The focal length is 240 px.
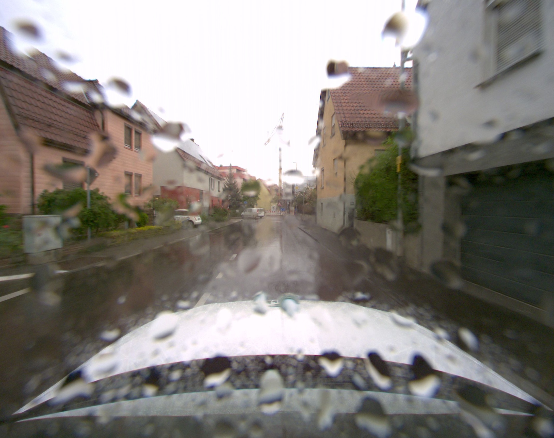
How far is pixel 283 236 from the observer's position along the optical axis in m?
51.0

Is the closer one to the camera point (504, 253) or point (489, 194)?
point (504, 253)

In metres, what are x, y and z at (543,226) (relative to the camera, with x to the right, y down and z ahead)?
(3.75, 0.10, 3.42)

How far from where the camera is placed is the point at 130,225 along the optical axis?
14.7 metres

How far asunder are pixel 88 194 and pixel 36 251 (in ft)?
9.86

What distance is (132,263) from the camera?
459 inches

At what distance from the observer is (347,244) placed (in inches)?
375

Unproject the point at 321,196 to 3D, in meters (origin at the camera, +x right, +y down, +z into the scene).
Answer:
(3.28, -1.66, 17.86)

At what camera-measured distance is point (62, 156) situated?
384 inches

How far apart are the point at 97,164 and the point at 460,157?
47.2 feet

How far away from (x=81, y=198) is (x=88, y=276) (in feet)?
8.90

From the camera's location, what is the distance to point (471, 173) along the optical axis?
461cm

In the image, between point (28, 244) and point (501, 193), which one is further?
point (28, 244)

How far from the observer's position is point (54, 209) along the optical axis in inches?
319

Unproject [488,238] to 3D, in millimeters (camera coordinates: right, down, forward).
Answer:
(3731, 328, 4283)

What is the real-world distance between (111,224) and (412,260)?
10595 millimetres

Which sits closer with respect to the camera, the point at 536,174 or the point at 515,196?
the point at 536,174

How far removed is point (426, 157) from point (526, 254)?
2.60 meters

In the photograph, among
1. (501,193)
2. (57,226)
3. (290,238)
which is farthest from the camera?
(290,238)

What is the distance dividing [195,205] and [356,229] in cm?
2030

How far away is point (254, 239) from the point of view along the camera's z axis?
2153 inches

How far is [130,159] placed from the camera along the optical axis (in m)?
14.3

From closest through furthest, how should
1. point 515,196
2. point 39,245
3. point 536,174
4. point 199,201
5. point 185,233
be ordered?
point 536,174 < point 515,196 < point 39,245 < point 185,233 < point 199,201
